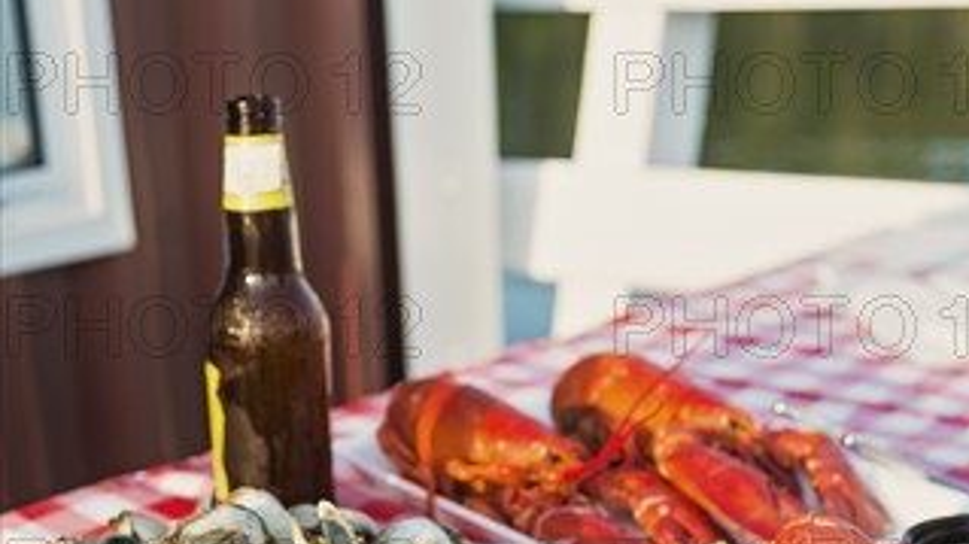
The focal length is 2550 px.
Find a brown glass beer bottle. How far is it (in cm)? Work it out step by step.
Pixel: (265, 326)
Edge pixels: (253, 98), (287, 502)
Size in pixels = √((287 - 253)² + (502 - 98)²) = 405 px
Physical size ≈ 20.0 cm
Depth = focal length · physical size / size in pixels = 2550 · 20.0 / 405 = 125.9 cm
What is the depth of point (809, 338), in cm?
173.2
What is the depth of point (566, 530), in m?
1.32
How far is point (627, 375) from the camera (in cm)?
149.4
